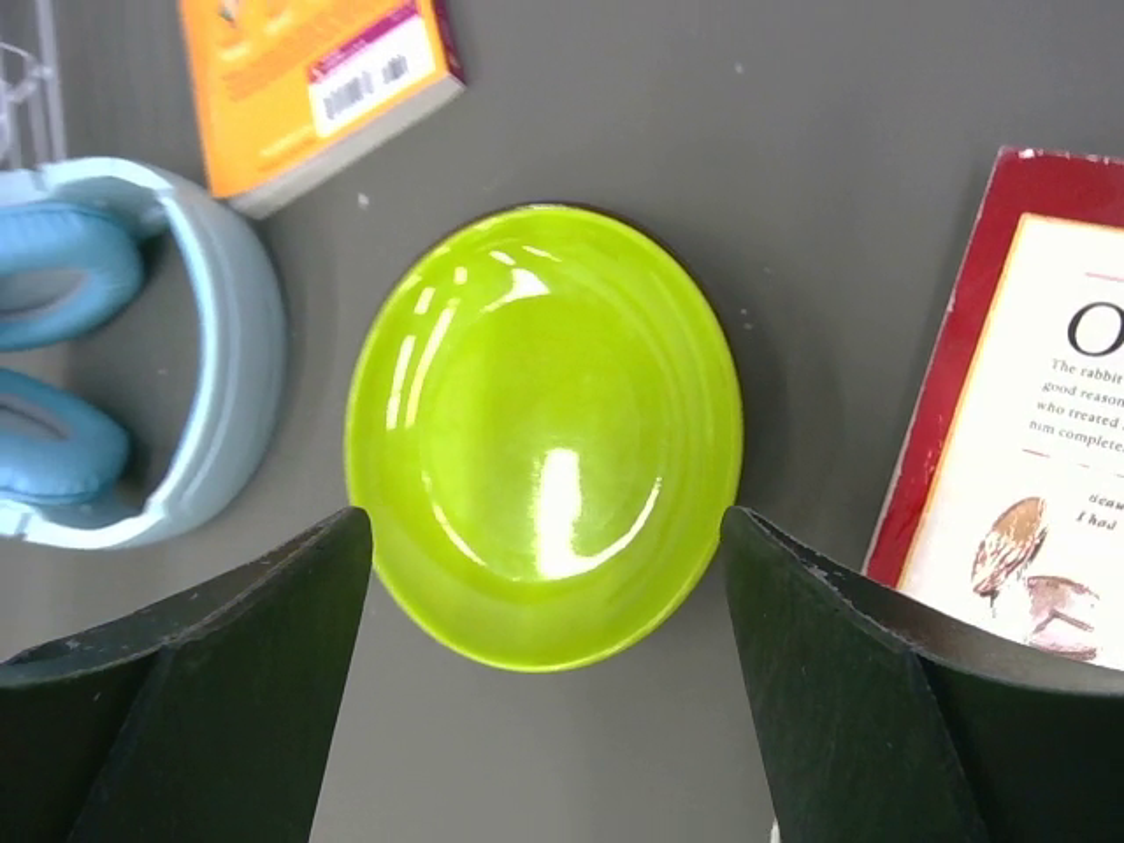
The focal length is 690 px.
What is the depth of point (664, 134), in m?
0.24
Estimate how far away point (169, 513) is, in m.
0.30
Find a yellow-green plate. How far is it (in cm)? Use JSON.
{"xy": [547, 431], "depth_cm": 24.4}
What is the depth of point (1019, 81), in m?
0.19
